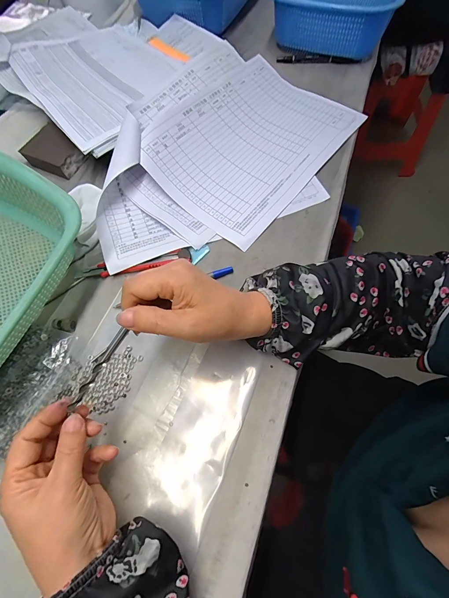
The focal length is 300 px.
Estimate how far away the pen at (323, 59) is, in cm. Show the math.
Opposite edges: (276, 61), (361, 62)
True size across the line of sight ≈ 14.3 cm
Size in the image = √((361 - 276)² + (62 - 61)²) = 85 px
Distance from the camera = focal length × true size / size in the image = 300 × 14.3 / 85 = 50.5 cm
